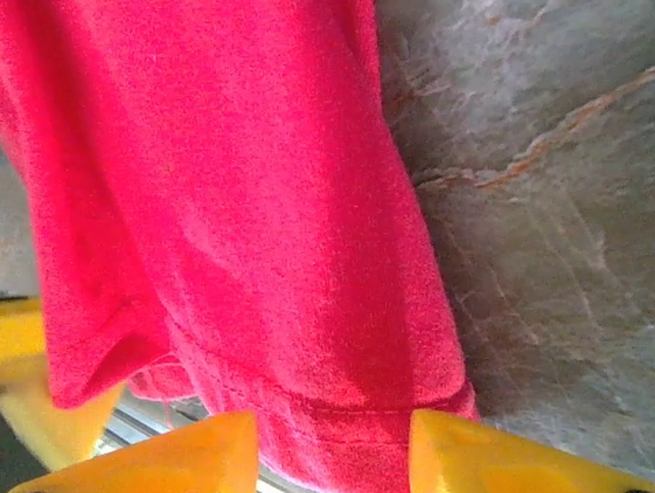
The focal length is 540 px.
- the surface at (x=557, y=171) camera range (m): 0.076
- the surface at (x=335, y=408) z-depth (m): 0.107
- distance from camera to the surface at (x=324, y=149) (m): 0.085
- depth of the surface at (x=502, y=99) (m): 0.076
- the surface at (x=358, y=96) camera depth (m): 0.082
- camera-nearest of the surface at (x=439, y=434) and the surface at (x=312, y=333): surface at (x=439, y=434)
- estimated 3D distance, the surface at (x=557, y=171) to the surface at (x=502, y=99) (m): 0.013
